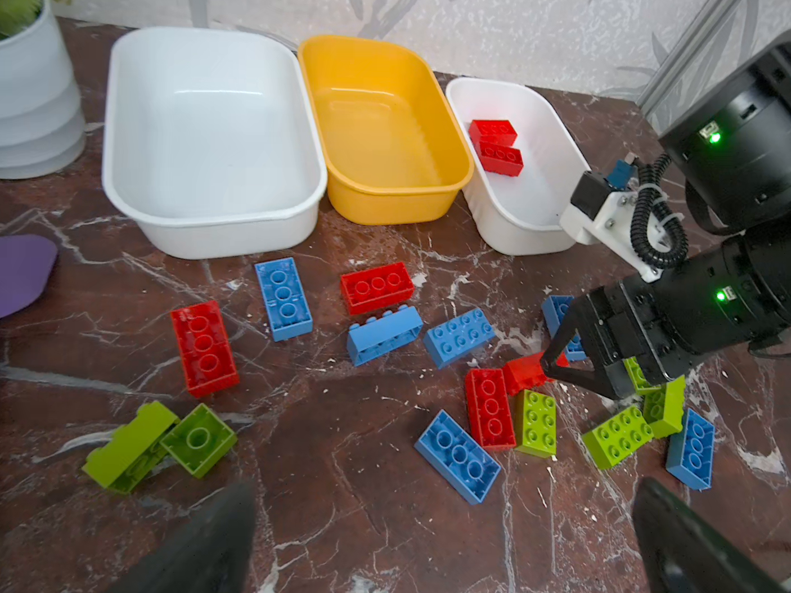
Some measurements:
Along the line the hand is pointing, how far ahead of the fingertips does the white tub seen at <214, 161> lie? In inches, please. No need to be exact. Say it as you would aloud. fourteen inches
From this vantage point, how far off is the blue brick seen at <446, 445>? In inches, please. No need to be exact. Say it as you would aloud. twelve inches
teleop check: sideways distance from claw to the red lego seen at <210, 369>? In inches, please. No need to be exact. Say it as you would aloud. left: seven inches
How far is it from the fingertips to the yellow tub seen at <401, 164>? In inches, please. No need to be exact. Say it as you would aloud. seventeen inches
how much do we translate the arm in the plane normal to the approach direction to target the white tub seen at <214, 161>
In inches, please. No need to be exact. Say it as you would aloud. left: nine inches / up: one inch
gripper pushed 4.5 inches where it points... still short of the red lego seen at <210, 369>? yes
